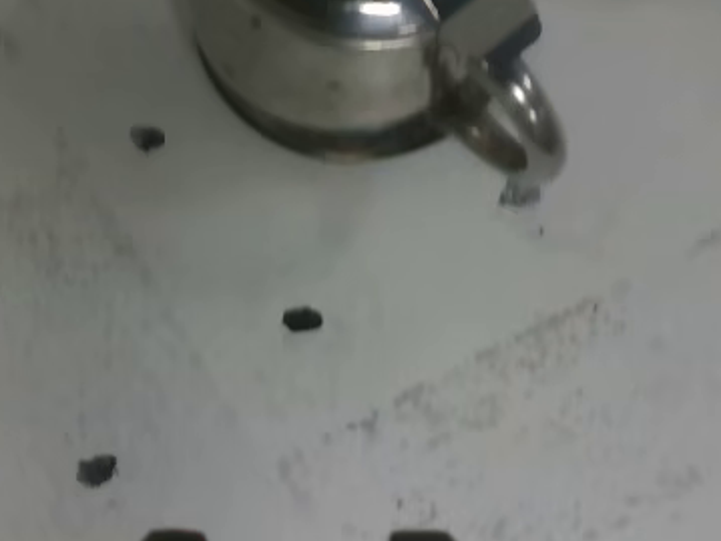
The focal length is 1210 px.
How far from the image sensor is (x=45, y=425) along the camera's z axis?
32.4 centimetres

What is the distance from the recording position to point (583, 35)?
13.72 inches

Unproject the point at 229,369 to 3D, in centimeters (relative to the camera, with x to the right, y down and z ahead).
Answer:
(-3.5, 2.7, 32.8)

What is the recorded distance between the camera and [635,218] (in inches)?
13.41

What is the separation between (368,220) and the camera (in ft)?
1.103

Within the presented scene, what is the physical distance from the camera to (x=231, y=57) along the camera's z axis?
0.298 metres

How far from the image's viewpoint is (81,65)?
340mm

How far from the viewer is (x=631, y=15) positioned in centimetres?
35.0

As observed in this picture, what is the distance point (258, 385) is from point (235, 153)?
0.212 feet

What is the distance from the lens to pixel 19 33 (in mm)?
341

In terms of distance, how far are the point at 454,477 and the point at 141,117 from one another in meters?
0.131

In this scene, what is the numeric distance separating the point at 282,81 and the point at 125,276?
77 millimetres

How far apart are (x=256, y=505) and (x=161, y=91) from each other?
117mm

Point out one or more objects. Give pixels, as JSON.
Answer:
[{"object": "loop handle", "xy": [517, 121]}]

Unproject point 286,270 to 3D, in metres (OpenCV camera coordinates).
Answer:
(-0.020, 0.000, 0.333)
